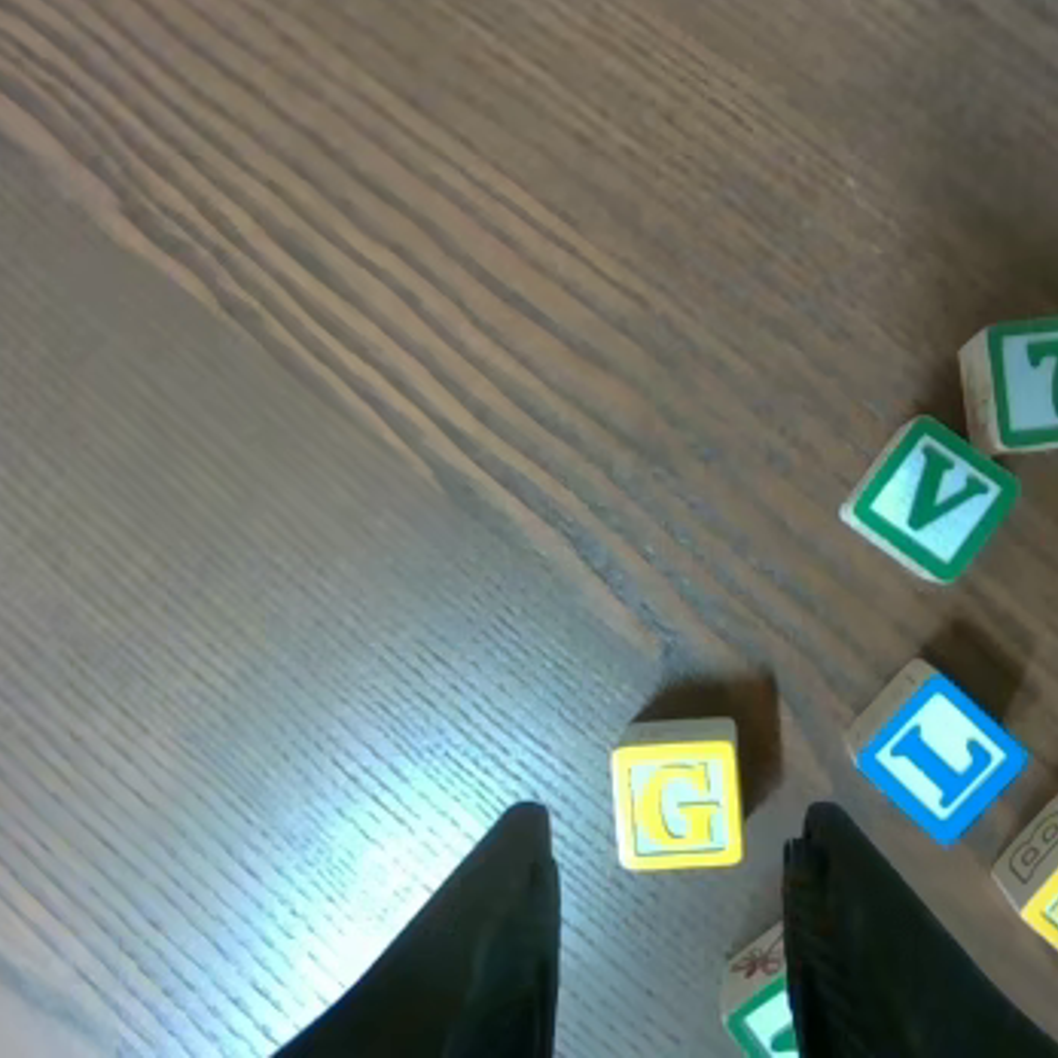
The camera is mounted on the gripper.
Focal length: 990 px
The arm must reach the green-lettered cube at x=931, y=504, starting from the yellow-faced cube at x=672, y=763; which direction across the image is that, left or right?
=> Right
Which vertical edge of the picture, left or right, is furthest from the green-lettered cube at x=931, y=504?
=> Left
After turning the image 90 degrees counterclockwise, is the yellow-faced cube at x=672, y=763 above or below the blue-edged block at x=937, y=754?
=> Below
